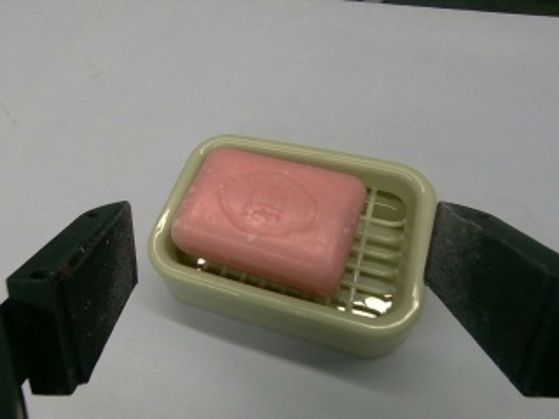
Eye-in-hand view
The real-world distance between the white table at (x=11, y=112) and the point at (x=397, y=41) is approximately 29.3 centimetres.
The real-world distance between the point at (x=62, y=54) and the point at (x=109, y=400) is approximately 27.7 centimetres.
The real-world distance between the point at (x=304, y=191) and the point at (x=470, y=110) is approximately 14.0 centimetres.
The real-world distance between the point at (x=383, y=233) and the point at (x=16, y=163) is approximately 24.2 centimetres.
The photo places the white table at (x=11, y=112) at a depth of 27.3 centimetres.
